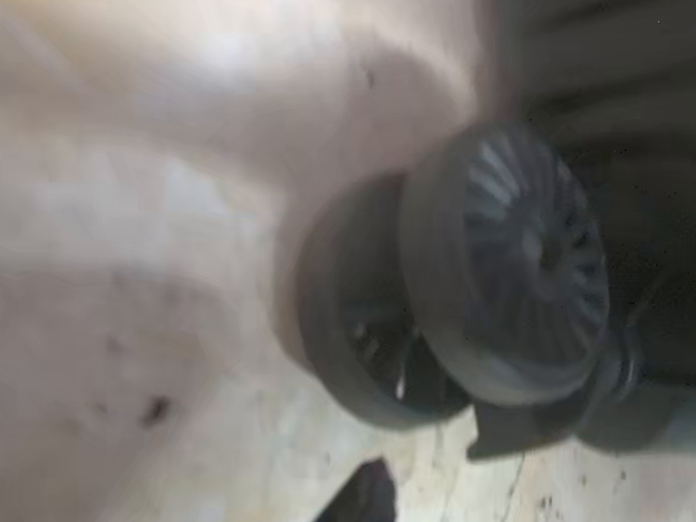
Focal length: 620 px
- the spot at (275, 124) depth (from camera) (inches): 5
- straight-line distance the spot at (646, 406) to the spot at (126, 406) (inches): 4
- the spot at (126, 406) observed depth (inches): 5
